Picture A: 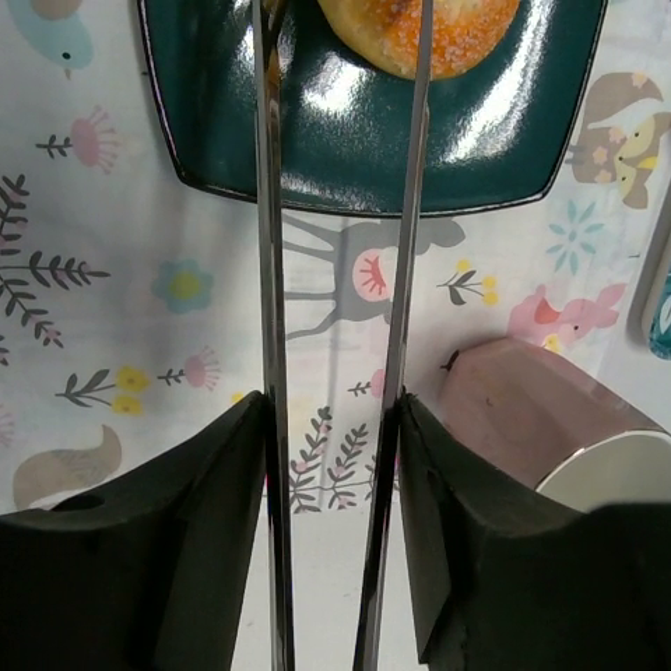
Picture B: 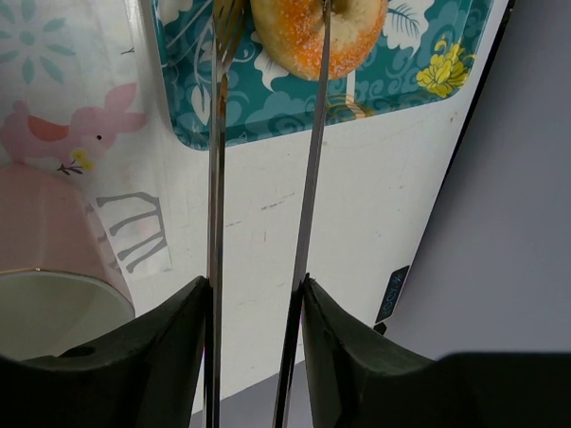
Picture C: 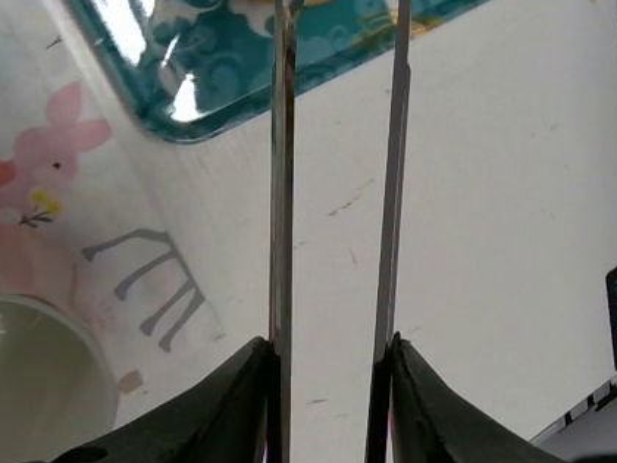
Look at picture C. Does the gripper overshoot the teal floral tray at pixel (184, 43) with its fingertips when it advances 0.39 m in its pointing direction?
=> Yep.
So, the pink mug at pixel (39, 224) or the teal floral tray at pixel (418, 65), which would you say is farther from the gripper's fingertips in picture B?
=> The teal floral tray.
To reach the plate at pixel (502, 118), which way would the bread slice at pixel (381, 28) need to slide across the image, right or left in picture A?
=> Right.
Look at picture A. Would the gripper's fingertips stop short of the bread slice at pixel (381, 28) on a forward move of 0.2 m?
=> Nope.
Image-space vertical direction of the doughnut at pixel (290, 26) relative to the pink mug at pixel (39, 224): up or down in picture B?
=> Up.
